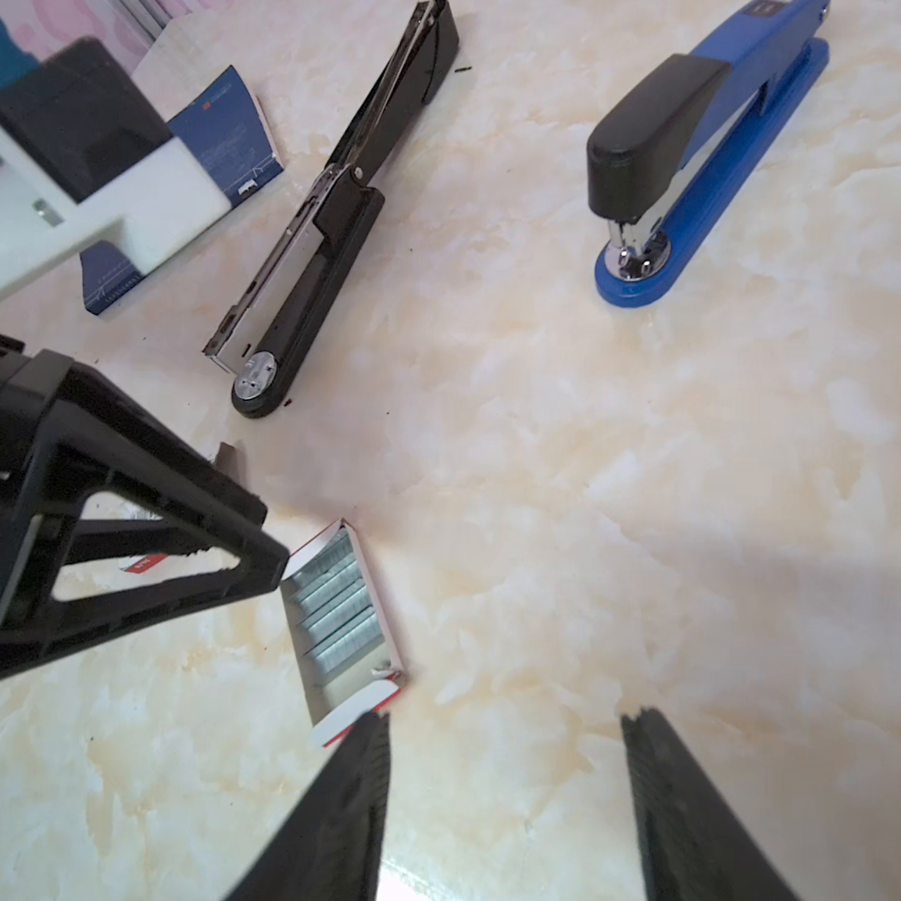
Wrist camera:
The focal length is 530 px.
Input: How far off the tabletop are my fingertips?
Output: 9.7 centimeters.
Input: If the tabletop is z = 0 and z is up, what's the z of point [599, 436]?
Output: 0.0 centimeters.
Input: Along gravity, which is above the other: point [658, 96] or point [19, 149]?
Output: Point [19, 149].
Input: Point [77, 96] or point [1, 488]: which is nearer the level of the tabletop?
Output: Point [1, 488].
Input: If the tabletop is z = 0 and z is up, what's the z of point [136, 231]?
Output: 13.4 centimeters.
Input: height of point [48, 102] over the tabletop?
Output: 16.0 centimeters.
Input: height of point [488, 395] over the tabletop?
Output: 0.0 centimeters.
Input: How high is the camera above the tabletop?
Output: 19.7 centimeters.
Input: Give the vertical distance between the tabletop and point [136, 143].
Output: 14.5 centimeters.
